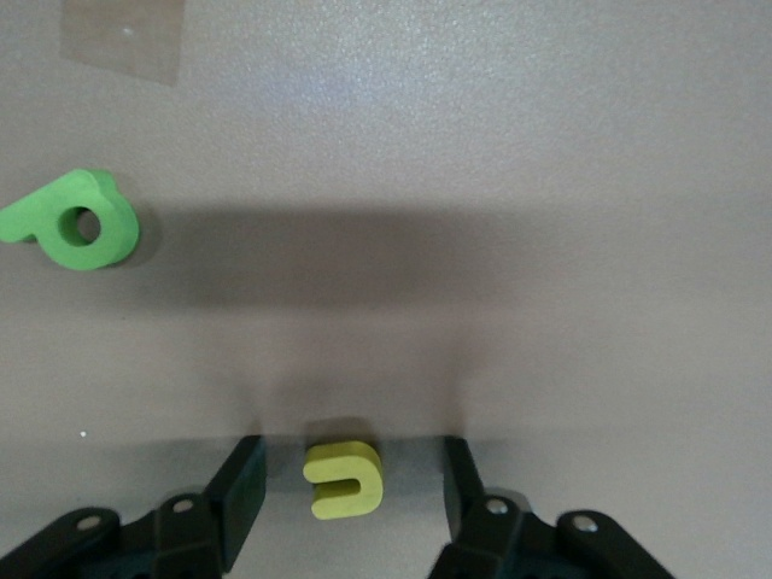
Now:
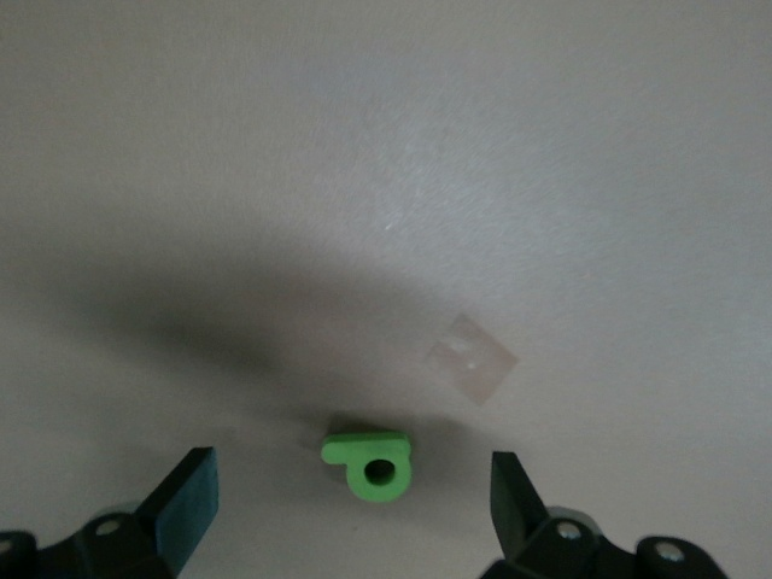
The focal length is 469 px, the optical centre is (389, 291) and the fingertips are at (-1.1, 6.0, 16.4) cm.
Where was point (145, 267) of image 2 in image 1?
out of view
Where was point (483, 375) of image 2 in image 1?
[151, 36]
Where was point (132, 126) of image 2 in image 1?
out of view
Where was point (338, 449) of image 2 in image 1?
[12, 217]
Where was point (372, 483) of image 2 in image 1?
[77, 245]
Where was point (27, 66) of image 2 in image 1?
out of view
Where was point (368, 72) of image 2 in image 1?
out of view
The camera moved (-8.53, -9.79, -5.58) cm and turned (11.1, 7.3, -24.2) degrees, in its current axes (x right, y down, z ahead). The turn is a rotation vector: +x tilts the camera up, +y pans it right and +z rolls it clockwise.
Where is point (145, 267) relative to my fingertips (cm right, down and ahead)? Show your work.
Same point in image 1: out of view, so can't triangulate
Estimated depth ≈ 16.7 cm
Right of the camera = (x - centre x) × depth / focal length = (145 - 389) × 16.7 / 469 = -8.7 cm
Down from the camera = (y - centre y) × depth / focal length = (267 - 291) × 16.7 / 469 = -0.9 cm
Offset = (right, down, depth) - fingertips = (-8.7, -0.9, 16.7) - (-1.1, 6.0, 16.4) = (-7.6, -6.9, 0.3) cm
Would the fingertips close on that exact spot? no
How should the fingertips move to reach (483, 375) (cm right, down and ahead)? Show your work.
Same point in image 1: (151, 36)
Lens distortion: small
With the camera's turn undone = (151, 36) rotated by (-11.1, -7.3, 24.2) degrees = (207, 50)
Shift in y = 50 - 375 = -325 px
Pixels from centre = 50 - 291 = -241 px
Depth = (focal length × move down - pixels from centre × move ahead) / shift = (469 × (-9.79) - (-241) × (-5.58)) / (-325) = (-4591.51 - 1344.78) / (-325) = -5936.29 / (-325) = 18.3 cm
Right of the camera = (x - centre x) × depth / focal length = (483 - 389) × 18.3 / 469 = 3.7 cm
Down from the camera = (y - centre y) × depth / focal length = (375 - 291) × 18.3 / 469 = 3.3 cm
Offset = (right, down, depth) - fingertips = (3.7, 3.3, 18.3) - (-1.1, 6.0, 16.4) = (4.8, -2.7, 1.9) cm
Would the fingertips close on that exact spot? no
